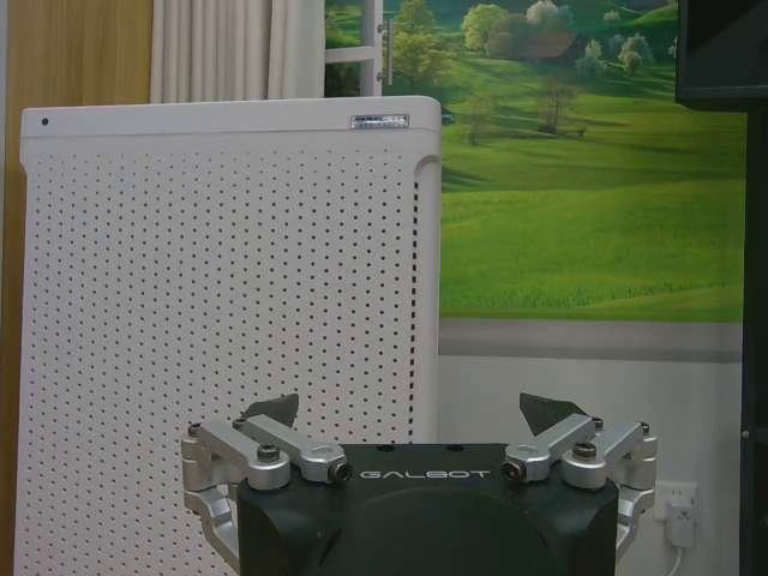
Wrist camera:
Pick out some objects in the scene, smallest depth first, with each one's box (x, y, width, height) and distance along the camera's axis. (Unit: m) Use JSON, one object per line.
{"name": "white perforated metal panel", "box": [16, 98, 424, 478], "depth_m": 0.591}
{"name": "black monitor", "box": [677, 0, 91, 109], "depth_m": 0.756}
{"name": "white power plug", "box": [665, 500, 31, 48], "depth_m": 0.967}
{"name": "white wall socket", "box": [654, 481, 44, 40], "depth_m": 0.998}
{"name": "beige curtain", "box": [151, 0, 174, 103], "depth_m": 1.007}
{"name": "green landscape picture", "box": [385, 0, 360, 322], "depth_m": 1.035}

